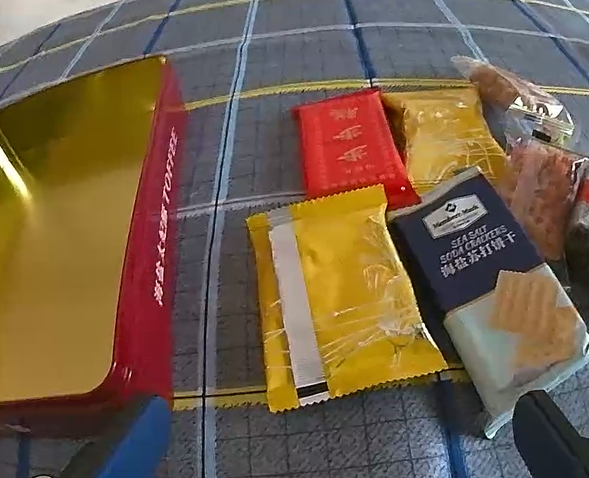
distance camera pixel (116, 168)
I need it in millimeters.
277
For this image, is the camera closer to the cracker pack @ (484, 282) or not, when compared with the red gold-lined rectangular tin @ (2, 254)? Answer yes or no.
yes
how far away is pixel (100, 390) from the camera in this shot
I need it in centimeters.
13.0
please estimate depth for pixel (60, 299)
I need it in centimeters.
21.9
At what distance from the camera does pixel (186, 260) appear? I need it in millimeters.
224
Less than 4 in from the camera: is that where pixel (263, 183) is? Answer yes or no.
no
